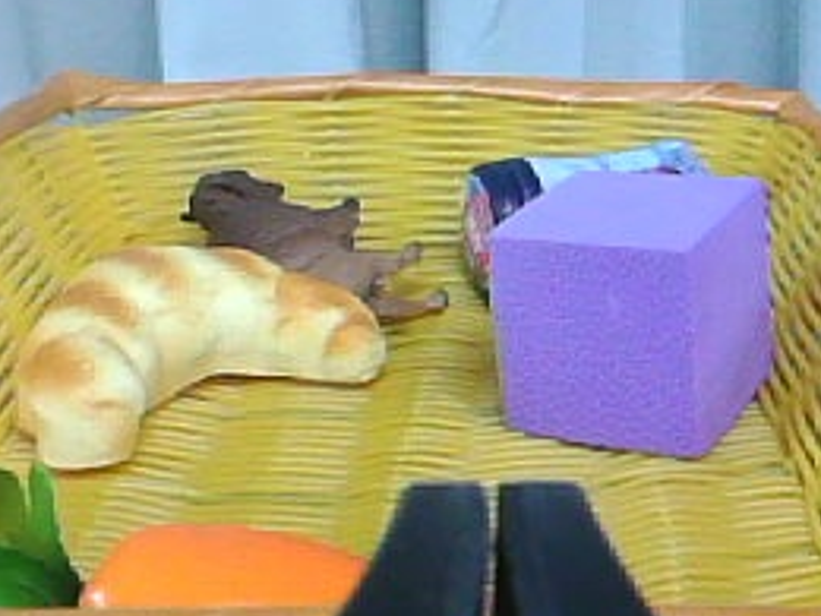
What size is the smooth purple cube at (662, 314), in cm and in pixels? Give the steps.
Physical size: about 8.1 cm
Endpoints: (493, 309), (771, 318)
Size in the image = sqrt((771 - 493)^2 + (318 - 309)^2) = 278 px
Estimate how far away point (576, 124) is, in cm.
58.3
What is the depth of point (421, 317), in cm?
51.2
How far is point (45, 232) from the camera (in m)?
0.501
